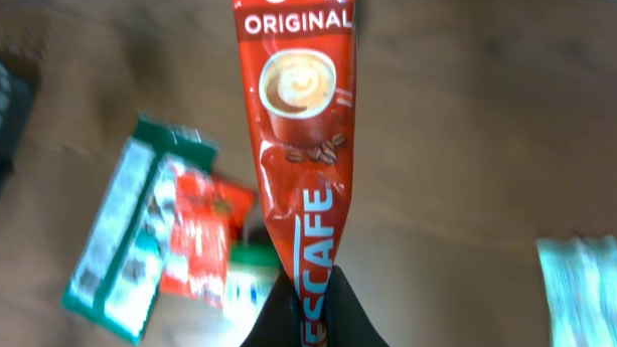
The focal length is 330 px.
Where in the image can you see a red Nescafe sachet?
[298,126]

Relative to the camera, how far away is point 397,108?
0.440m

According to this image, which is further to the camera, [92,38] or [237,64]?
[92,38]

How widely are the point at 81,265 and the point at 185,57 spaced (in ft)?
1.143

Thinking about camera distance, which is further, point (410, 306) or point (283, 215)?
point (410, 306)

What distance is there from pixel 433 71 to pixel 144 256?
1.548ft

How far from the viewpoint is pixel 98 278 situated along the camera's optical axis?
0.465m

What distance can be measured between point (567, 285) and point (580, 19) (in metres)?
0.332

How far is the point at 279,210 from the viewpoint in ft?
0.216

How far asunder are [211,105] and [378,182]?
266 millimetres

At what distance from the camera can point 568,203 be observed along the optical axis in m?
0.396

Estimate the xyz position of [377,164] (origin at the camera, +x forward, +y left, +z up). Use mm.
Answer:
(436, -92, 12)

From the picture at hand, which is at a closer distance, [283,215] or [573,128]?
[283,215]

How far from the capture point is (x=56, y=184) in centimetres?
50.8

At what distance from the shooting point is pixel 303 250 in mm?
65

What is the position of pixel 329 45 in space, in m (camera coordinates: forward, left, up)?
(0.062, -0.004, 0.024)

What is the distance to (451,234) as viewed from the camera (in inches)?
16.23

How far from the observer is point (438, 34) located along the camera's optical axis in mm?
443
